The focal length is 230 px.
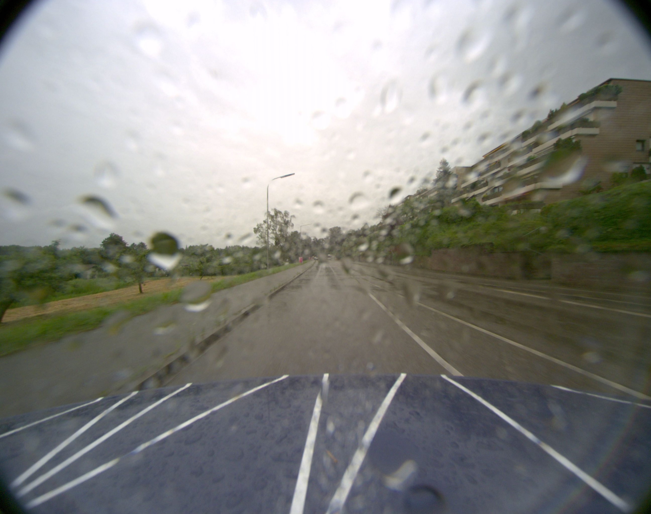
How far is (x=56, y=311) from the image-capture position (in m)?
16.9

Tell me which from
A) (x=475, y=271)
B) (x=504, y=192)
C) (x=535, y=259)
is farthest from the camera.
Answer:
(x=504, y=192)

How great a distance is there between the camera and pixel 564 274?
977 cm

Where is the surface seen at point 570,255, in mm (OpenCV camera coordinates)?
(10122, -184, 9488)

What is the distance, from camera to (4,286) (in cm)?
1189

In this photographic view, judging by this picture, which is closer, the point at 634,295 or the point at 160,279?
the point at 634,295

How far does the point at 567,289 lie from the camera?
915cm

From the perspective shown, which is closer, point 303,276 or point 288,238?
point 303,276

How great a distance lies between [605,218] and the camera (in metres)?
8.47

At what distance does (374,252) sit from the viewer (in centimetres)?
4616

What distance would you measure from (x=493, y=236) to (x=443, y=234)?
4095 millimetres

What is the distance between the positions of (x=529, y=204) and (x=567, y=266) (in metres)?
18.1

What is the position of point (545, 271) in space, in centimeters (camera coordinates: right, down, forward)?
(1202, 65, 1254)

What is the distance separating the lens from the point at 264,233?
56.7 metres

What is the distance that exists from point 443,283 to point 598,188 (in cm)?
2017

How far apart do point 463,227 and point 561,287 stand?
1027cm

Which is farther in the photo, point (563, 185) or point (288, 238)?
point (288, 238)

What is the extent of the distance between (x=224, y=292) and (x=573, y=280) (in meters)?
14.9

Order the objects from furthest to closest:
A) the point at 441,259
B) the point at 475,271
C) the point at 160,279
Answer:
the point at 160,279
the point at 441,259
the point at 475,271

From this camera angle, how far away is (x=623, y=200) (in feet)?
26.4

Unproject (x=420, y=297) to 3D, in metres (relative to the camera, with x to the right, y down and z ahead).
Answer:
(3.64, 1.47, 8.86)

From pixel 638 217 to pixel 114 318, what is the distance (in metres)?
15.9

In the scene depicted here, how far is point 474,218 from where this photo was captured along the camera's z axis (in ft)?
60.6
